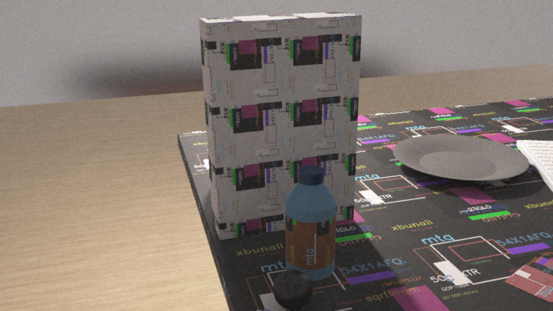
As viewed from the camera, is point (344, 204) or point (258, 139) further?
point (344, 204)

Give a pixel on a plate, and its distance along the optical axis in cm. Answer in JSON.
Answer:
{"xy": [460, 157], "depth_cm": 96.4}

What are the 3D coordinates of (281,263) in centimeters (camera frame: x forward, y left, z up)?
(64.6, -0.7, -13.5)

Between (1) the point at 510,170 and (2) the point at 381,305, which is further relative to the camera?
(1) the point at 510,170

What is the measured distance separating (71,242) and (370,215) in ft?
6.86

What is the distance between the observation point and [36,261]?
2334 mm

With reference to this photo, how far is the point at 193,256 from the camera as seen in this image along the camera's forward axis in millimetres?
2352

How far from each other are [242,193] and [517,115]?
83.2cm

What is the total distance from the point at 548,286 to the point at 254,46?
44.1 cm

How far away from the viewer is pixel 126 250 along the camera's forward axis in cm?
241.2

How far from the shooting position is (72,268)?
7.471 feet

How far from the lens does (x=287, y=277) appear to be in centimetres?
54.5

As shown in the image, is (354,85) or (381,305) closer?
(381,305)

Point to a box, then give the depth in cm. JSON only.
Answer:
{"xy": [278, 113], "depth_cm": 66.2}

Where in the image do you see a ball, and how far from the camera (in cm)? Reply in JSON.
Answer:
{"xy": [292, 289], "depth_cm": 53.7}

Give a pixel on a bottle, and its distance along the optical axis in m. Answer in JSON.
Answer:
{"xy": [310, 225], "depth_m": 0.583}

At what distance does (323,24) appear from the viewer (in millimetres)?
639

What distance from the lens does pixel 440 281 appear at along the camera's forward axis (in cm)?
60.5

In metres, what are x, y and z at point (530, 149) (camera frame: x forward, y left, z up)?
(0.969, -0.477, 0.012)

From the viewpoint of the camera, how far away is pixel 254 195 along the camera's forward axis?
693mm

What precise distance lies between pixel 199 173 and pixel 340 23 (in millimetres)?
405
